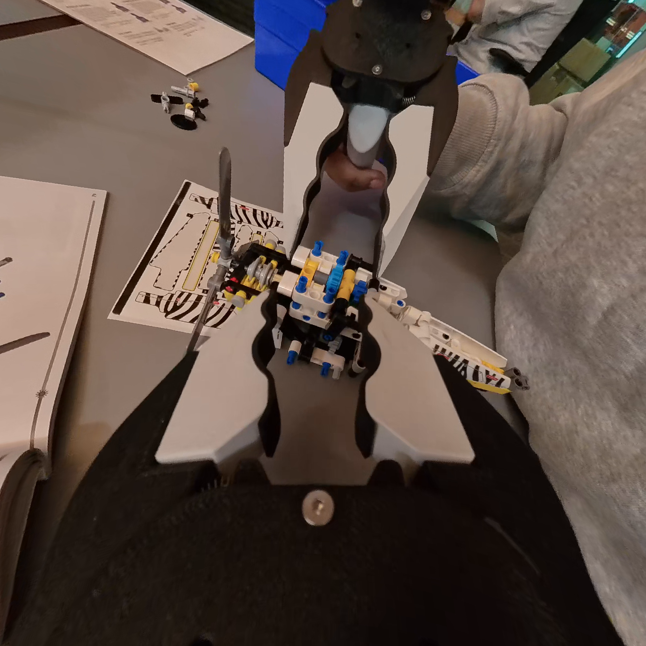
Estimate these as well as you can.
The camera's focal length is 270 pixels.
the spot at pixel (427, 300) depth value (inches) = 10.6
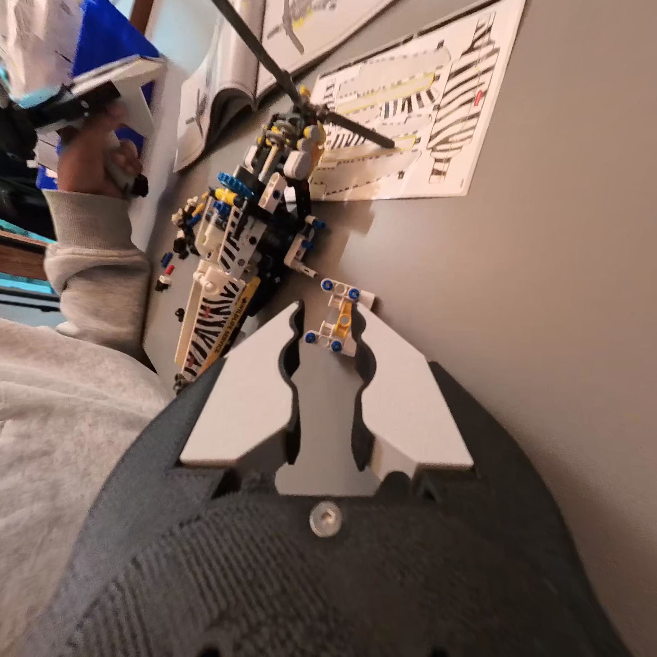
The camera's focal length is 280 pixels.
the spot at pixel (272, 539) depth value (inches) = 1.9
